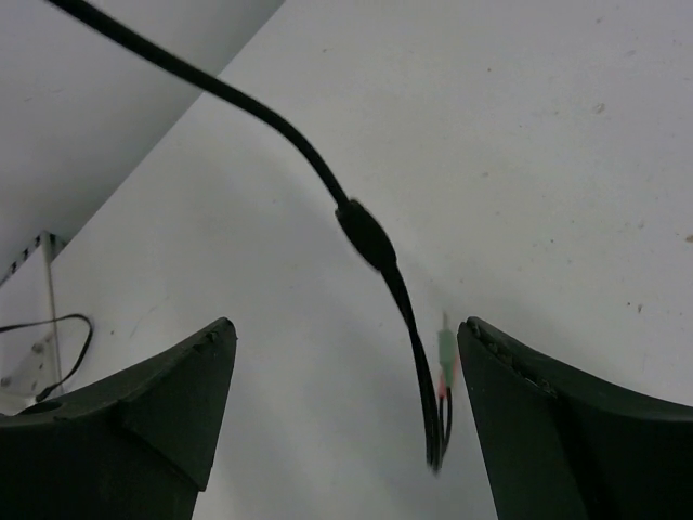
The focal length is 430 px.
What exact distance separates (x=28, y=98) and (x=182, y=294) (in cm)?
40.1

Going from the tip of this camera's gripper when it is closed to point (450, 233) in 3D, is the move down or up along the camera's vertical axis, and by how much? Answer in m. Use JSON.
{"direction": "up", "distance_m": 0.044}

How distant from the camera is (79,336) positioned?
0.496 meters

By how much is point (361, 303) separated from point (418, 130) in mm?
154

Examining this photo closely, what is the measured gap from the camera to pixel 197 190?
0.493 m

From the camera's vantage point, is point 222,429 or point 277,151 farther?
point 277,151

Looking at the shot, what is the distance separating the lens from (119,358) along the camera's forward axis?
0.440m

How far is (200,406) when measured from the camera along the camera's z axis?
113 millimetres

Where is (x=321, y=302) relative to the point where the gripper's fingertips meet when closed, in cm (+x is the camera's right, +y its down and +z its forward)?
(-2.1, 0.8, 18.6)

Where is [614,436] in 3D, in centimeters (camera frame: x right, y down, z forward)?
(3.9, 2.5, 6.2)

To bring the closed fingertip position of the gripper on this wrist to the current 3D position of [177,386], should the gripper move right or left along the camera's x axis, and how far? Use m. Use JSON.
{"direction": "left", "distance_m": 0.038}

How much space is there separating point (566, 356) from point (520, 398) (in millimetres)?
159

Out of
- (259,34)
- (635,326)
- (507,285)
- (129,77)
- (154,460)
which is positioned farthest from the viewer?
(129,77)

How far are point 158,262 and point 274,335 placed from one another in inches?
8.25

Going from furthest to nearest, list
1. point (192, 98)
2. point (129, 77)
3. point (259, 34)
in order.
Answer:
point (192, 98), point (129, 77), point (259, 34)

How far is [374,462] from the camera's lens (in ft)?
0.858

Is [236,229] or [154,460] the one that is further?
[236,229]

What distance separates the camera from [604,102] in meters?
0.280

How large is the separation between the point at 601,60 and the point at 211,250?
1.212 ft

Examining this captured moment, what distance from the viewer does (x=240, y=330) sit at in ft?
1.203

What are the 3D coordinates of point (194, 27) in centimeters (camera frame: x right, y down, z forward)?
(-22.8, -34.4, 61.5)

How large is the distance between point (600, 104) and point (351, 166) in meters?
0.194

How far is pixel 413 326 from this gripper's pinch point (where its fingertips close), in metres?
0.145

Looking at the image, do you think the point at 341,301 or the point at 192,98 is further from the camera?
the point at 192,98

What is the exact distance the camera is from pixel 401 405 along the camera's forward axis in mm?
268

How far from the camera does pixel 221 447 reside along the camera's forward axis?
327mm

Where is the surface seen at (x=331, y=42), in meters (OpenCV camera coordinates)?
(-0.021, -0.247, 0.473)
